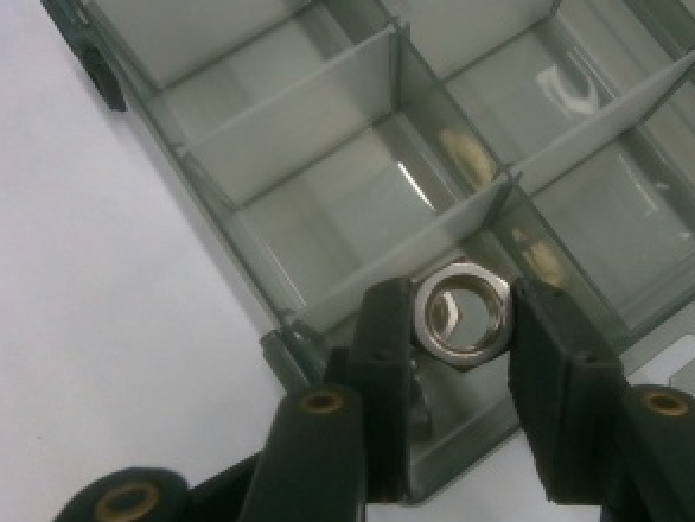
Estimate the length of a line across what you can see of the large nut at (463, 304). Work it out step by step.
True size ≈ 1.9 cm
Edges: (463, 264), (463, 368)
Apparent size = 368 − 264 = 104 px
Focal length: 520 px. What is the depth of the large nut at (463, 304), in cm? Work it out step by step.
Distance from the camera = focal length × true size / apparent size = 520 × 1.9 / 104 = 9.5 cm
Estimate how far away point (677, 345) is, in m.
0.122
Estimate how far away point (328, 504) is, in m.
0.051
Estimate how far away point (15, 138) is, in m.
0.165
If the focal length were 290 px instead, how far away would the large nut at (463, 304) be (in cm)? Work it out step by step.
Distance from the camera = focal length × true size / apparent size = 290 × 1.9 / 104 = 5.3 cm
